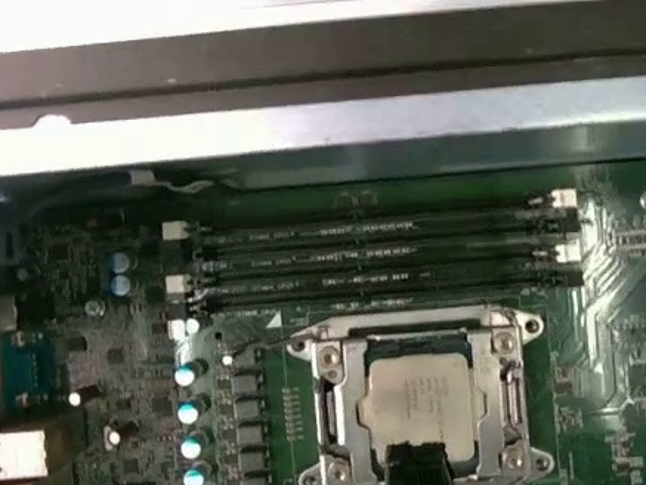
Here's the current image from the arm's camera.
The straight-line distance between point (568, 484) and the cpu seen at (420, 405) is 7cm.
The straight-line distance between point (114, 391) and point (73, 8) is 17cm.
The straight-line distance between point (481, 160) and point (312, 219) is 7cm.
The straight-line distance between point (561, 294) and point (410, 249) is 6cm.
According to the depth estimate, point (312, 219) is 24cm from the camera.
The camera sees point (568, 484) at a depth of 23cm.
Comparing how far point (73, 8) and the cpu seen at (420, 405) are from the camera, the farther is point (73, 8).
